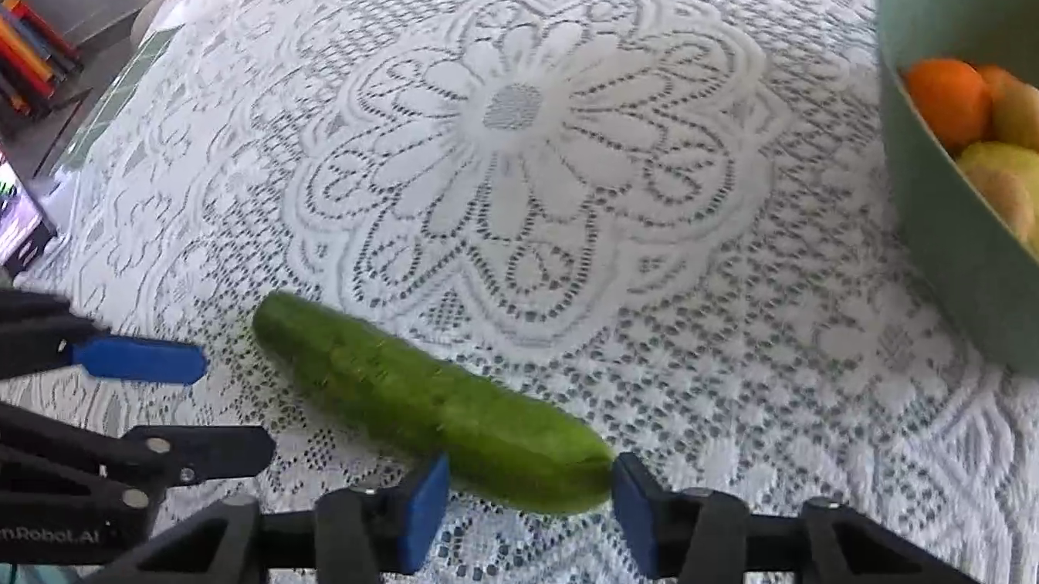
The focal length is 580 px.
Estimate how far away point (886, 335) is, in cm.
18.5
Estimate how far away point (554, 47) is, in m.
0.29
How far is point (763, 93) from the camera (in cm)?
24.6
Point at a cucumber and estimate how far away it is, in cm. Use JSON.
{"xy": [516, 450], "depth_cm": 14.5}
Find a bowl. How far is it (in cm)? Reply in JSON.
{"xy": [975, 1], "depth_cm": 16.6}
